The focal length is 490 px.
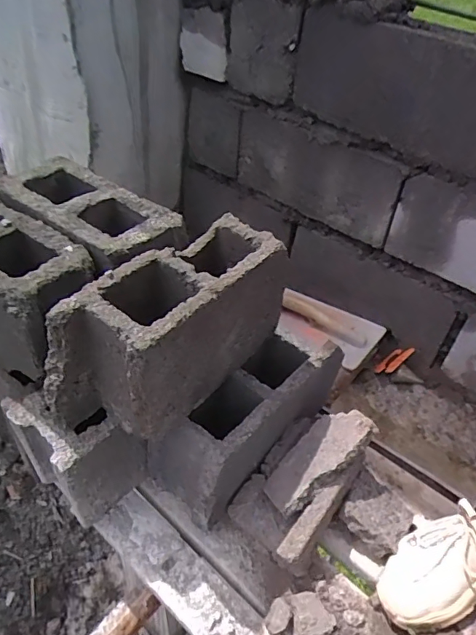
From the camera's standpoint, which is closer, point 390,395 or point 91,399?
point 91,399

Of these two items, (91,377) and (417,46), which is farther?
(417,46)

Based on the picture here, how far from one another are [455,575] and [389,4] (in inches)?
36.78

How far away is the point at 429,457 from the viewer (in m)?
1.019

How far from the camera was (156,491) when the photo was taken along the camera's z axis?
31.79 inches

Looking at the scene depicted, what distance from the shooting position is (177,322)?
20.70 inches

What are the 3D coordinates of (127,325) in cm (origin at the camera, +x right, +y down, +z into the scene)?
(-11.7, 0.8, 51.8)

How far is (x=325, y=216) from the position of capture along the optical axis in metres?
1.133

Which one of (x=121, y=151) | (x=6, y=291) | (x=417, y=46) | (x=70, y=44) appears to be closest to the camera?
(x=6, y=291)

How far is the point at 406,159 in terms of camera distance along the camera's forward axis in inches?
36.76

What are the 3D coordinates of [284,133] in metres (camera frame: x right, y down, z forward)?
(0.108, -0.424, 1.126)

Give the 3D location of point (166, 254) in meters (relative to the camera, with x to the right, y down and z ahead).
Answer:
(-0.089, -0.078, 0.608)

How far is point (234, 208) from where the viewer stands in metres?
1.371

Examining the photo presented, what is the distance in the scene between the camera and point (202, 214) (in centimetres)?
139.3

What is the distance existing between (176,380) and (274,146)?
0.755m

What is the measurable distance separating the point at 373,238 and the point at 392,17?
0.413 meters

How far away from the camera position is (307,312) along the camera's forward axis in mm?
1177

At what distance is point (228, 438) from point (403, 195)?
627 millimetres

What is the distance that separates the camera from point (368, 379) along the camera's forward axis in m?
1.125

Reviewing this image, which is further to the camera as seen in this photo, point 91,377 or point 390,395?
point 390,395

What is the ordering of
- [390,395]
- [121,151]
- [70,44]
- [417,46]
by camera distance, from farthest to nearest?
[121,151] > [390,395] > [70,44] > [417,46]

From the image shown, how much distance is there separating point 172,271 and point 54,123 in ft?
2.354

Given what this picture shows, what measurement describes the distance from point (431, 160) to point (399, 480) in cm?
57.7
